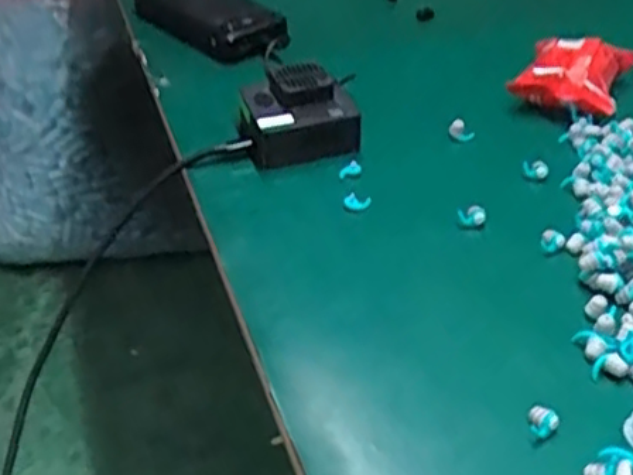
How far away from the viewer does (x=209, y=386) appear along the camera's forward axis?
4.802ft

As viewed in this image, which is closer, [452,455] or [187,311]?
[452,455]

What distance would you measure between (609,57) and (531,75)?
0.222ft

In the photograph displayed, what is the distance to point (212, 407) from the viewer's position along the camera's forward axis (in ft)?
4.68

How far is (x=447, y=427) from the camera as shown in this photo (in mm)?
419

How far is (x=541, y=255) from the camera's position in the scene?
52.0 cm

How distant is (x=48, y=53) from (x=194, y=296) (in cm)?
53.2

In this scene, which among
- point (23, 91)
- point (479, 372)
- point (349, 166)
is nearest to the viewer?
point (479, 372)

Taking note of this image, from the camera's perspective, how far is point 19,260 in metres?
1.75

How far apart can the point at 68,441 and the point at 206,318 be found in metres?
0.35

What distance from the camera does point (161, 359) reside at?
4.948ft

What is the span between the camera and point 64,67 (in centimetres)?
146.7

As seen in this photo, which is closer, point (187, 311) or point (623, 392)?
point (623, 392)

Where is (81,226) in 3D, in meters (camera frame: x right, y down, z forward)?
(-0.470, -0.021, 1.624)

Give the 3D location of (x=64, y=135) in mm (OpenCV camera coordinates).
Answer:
(-469, -190, 1509)

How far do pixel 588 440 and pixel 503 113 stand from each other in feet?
1.04

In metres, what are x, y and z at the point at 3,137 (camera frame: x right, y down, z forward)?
(-0.622, -0.198, 1.615)

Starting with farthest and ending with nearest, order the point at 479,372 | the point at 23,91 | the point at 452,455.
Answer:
the point at 23,91 > the point at 479,372 > the point at 452,455

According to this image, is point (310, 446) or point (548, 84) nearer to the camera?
point (310, 446)

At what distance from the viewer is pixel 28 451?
1.39 meters

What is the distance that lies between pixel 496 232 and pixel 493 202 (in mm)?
34

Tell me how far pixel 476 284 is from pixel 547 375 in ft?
0.28

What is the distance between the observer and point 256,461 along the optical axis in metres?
1.30
